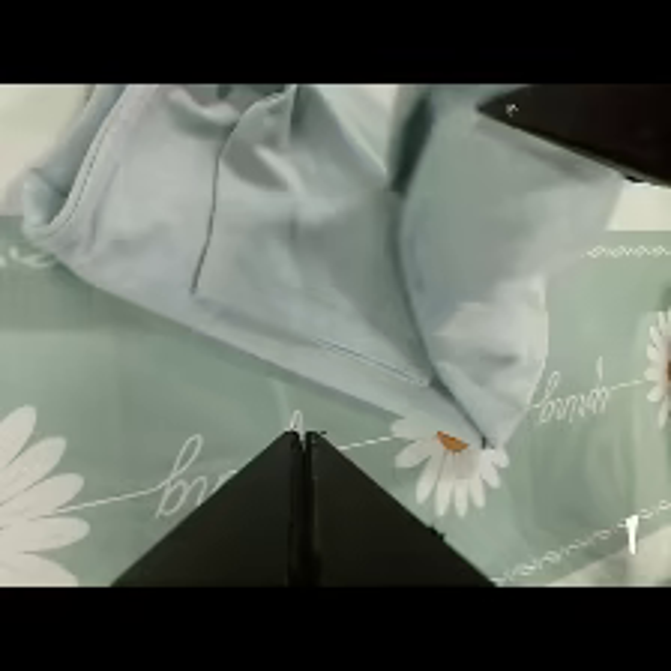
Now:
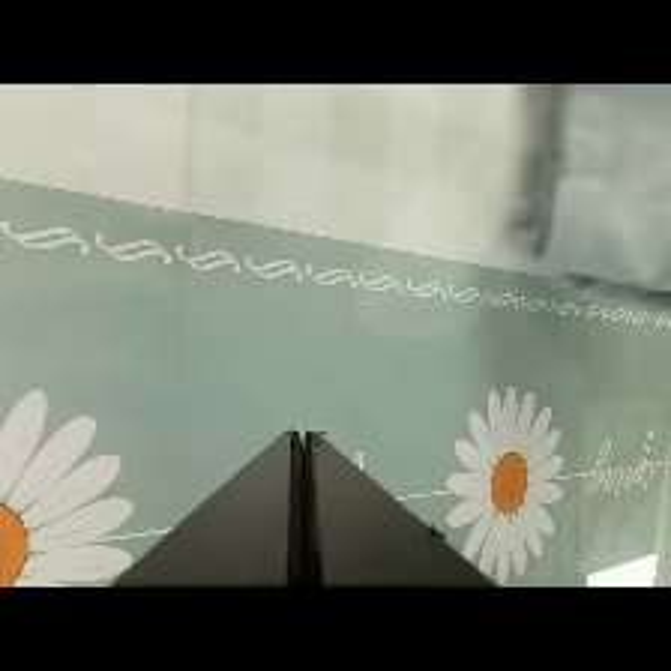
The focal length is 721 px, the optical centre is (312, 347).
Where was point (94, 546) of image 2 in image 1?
[50, 520]
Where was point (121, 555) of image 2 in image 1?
[79, 524]
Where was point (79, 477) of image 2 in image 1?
[27, 461]
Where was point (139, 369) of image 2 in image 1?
[69, 360]
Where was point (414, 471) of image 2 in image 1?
[355, 422]
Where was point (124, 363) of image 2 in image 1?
[54, 356]
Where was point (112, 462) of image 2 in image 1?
[57, 445]
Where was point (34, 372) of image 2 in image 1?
out of view
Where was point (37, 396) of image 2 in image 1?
out of view
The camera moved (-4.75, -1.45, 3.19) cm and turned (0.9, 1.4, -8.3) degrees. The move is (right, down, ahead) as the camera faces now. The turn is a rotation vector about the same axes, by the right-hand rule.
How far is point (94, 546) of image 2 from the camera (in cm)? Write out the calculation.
Match in image 1: (50, 520)
Lens distortion: small
Without the rotation = (50, 520) rotated by (-0.9, -1.4, 8.3) degrees = (6, 492)
Parallax in x = 6 - 94 = -88 px
Pixels from centre = 6 - 312 = -306 px
Depth = (focal length * move right - pixels from centre * move ahead) / parallax = (721 * (-4.75) - (-306) * 3.19) / (-88) = (-3424.75 - (-976.14)) / (-88) = -2448.61 / (-88) = 27.8 cm
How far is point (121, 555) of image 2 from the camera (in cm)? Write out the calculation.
Match in image 1: (79, 524)
Lens distortion: small
Without the rotation = (79, 524) rotated by (-0.9, -1.4, 8.3) degrees = (34, 500)
Parallax in x = 34 - 121 = -87 px
Pixels from centre = 34 - 312 = -278 px
Depth = (focal length * move right - pixels from centre * move ahead) / parallax = (721 * (-4.75) - (-278) * 3.19) / (-87) = (-3424.75 - (-886.82)) / (-87) = -2537.93 / (-87) = 29.2 cm
